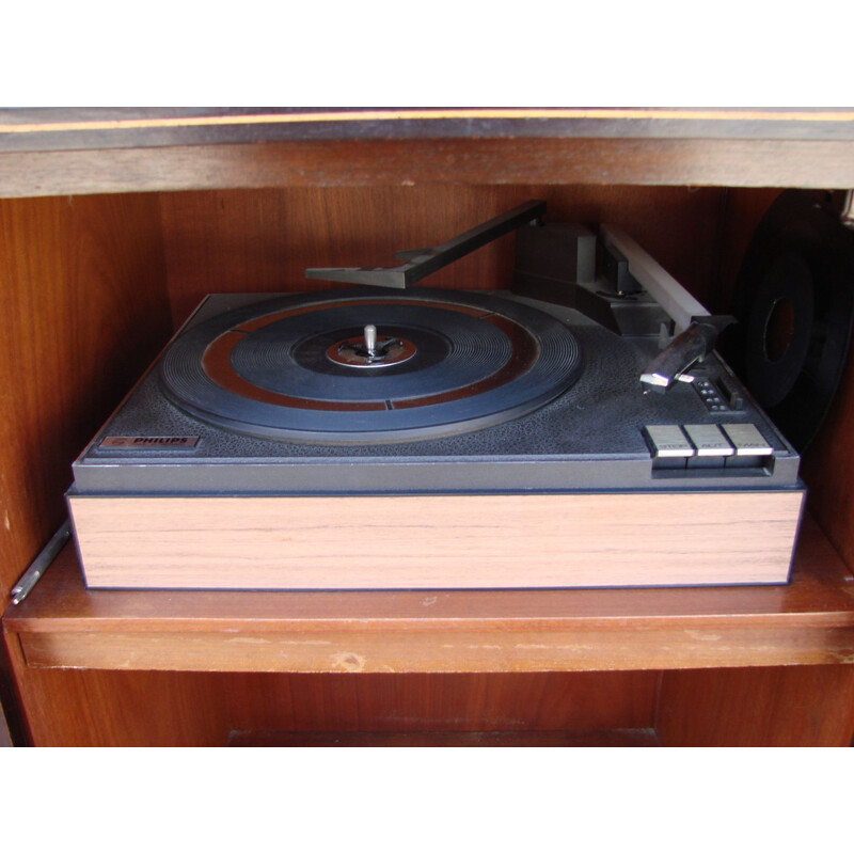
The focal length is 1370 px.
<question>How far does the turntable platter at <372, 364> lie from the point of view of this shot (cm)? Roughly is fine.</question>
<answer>85 centimetres</answer>
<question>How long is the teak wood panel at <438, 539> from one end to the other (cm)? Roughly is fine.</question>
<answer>40 centimetres</answer>
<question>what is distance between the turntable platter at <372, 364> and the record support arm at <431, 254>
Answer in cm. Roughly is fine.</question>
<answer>8 centimetres</answer>
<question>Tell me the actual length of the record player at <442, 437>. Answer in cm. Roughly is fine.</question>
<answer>39 centimetres</answer>
